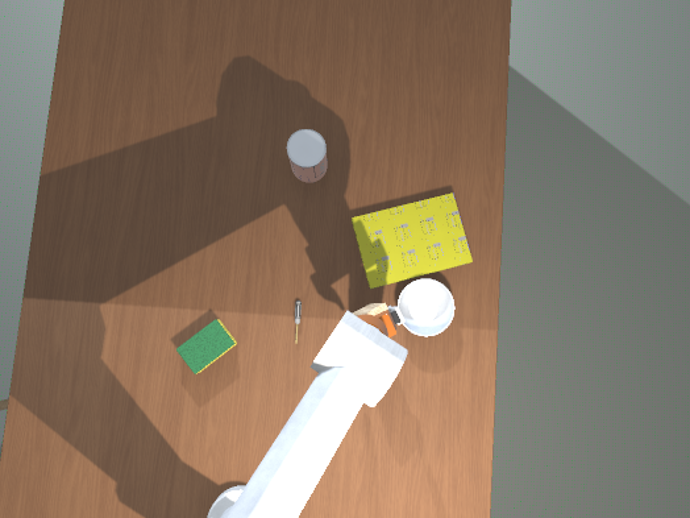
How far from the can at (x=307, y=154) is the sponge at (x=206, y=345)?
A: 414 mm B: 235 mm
A
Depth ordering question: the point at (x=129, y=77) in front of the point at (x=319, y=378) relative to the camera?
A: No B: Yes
A
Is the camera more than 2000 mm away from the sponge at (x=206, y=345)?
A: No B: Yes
A
